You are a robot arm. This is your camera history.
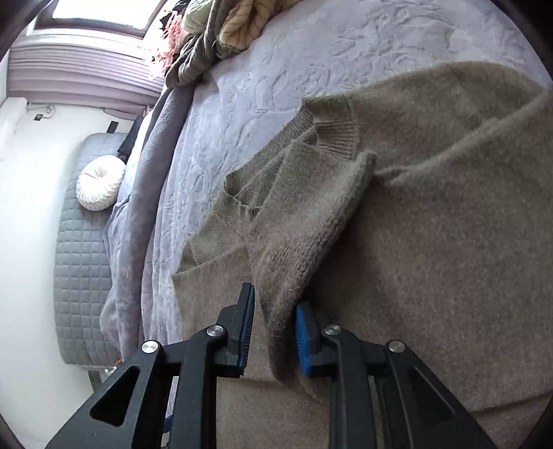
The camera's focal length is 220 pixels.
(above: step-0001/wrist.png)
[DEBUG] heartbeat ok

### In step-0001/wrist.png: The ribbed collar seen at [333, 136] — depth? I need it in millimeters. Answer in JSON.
{"value_mm": 132}

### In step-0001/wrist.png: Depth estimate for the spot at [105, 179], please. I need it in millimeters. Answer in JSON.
{"value_mm": 918}

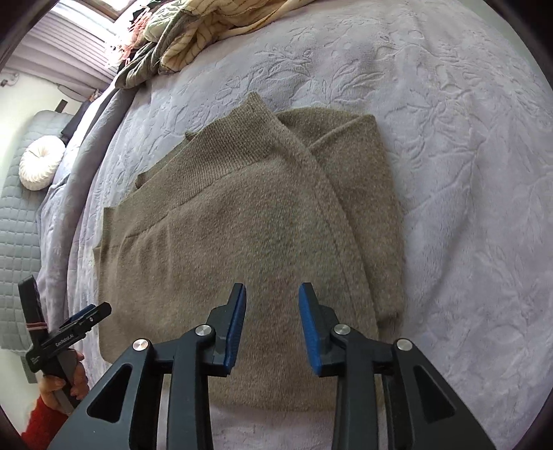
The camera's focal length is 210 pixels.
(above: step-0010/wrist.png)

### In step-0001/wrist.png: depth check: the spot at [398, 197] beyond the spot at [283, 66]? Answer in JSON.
{"value": false}

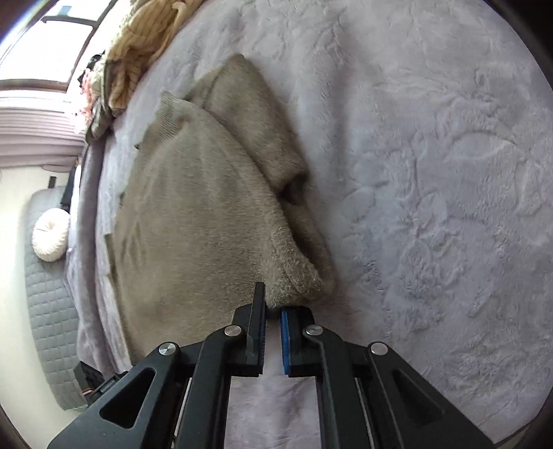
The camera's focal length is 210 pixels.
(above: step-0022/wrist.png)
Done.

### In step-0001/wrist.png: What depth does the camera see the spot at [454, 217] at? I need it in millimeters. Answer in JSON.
{"value_mm": 81}

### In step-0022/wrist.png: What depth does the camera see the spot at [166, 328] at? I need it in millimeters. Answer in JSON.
{"value_mm": 199}

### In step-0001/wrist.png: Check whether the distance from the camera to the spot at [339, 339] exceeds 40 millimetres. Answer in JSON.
{"value": true}

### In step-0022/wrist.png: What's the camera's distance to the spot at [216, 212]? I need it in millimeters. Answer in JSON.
{"value_mm": 145}

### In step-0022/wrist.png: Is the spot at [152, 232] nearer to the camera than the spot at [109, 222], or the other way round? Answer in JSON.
{"value": "spot at [152, 232]"}

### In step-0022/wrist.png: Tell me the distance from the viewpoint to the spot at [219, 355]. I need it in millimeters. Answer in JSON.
{"value_mm": 64}

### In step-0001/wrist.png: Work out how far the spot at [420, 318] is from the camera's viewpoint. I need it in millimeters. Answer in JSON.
{"value_mm": 85}

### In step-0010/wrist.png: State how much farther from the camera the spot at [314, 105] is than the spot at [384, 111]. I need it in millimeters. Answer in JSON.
{"value_mm": 26}

